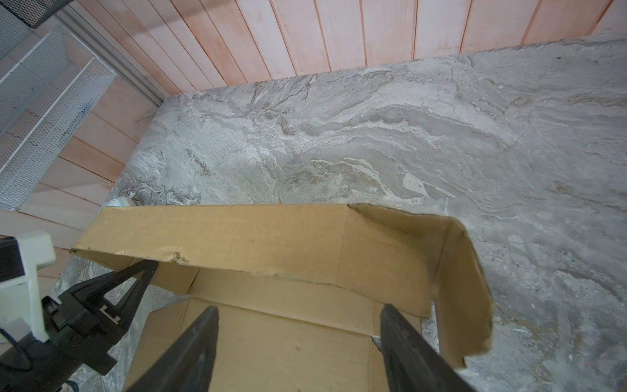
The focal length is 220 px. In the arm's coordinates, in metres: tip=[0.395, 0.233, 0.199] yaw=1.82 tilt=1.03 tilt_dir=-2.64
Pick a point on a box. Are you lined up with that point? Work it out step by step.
Box: at (299, 271)
Where the gripper would land if lowered vertically: (359, 320)
Gap right in the image ≈ -0.007 m
Gap up in the image ≈ 0.021 m
Image right, in the arm's axes = (cos(yaw), sin(yaw)) = (cos(1.82), sin(1.82)) = (-0.247, 0.969)
Image up, in the arm's axes = (-sin(yaw), cos(yaw)) = (-0.969, -0.247)
Move = gap right × image right + gap up × image up = -0.007 × (-0.247, 0.969) + 0.021 × (-0.969, -0.247) = (-0.019, -0.012) m
Target = tip + move = (0.395, 0.233) + (-0.019, -0.012) = (0.376, 0.221) m
Distance to move = √((-0.019)² + (-0.012)²) = 0.022 m
Lined up (within 0.02 m)? 0.022 ≥ 0.02, so no
